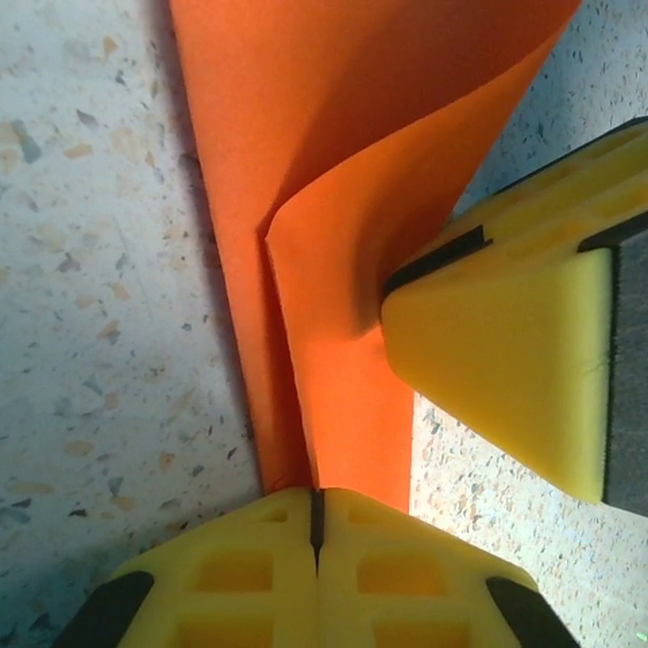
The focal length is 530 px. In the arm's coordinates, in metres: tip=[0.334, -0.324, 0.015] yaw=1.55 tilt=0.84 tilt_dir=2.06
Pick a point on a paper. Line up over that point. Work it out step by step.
Paper: pixel (339, 162)
Spot straight below the gripper: (301, 508)
Gap right in the image ≈ 0.005 m
Gap up in the image ≈ 0.062 m
Image right, in the arm's axes = (cos(yaw), sin(yaw)) = (cos(1.55), sin(1.55)) = (0.021, 1.000)
Image up, in the arm's axes = (-sin(yaw), cos(yaw)) = (-1.000, 0.021)
Move = gap right * image right + gap up * image up = 0.005 * (0.021, 1.000) + 0.062 * (-1.000, 0.021) = (-0.062, 0.006) m
Goal = tip + move = (0.334, -0.324) + (-0.062, 0.006) = (0.272, -0.318) m
Distance to move = sqrt((-0.062)^2 + 0.006^2) = 0.062 m
Lined up to begin with (within 0.02 m)? 0.062 >= 0.02, so no
